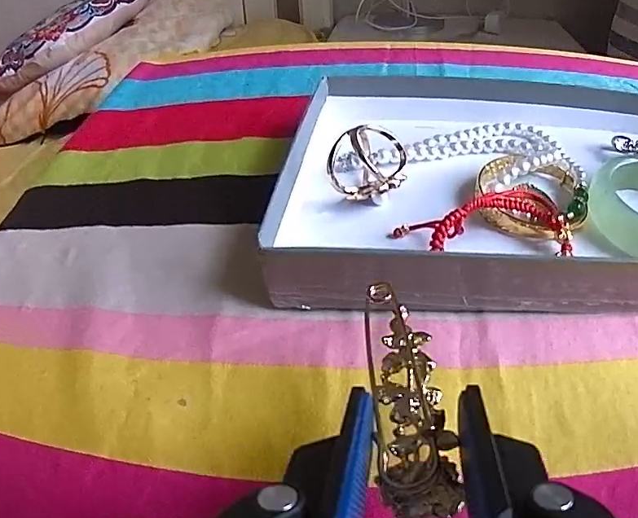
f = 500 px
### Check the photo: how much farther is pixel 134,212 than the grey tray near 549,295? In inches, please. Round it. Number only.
4

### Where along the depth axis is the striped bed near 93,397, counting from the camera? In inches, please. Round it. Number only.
7

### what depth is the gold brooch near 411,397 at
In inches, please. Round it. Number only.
5

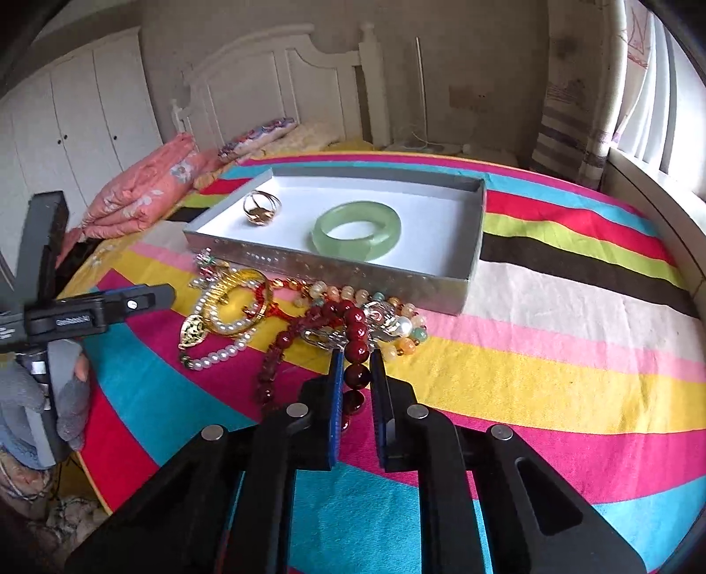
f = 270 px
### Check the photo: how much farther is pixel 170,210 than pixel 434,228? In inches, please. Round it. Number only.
28

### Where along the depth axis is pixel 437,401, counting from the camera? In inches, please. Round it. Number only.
5

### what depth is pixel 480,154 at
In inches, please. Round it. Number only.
32

